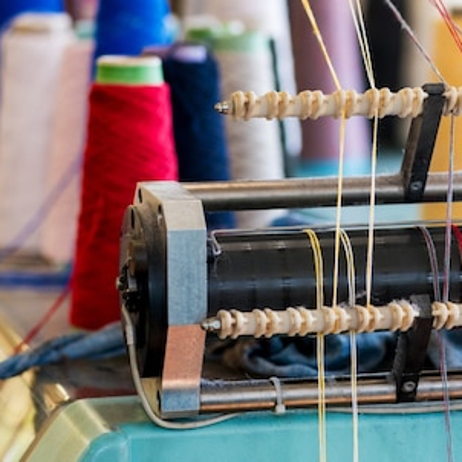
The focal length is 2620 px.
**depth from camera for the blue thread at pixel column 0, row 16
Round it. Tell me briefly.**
Close to 2.4 metres.

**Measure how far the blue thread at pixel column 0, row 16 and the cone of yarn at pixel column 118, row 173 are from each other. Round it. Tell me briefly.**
I'd say 0.7 metres.

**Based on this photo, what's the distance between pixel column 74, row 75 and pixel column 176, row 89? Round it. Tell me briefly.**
It comes to 0.2 metres.

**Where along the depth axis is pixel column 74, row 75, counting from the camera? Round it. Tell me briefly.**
Roughly 2.0 metres from the viewpoint.

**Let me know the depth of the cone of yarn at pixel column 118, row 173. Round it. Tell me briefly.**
Depth: 1.8 metres.

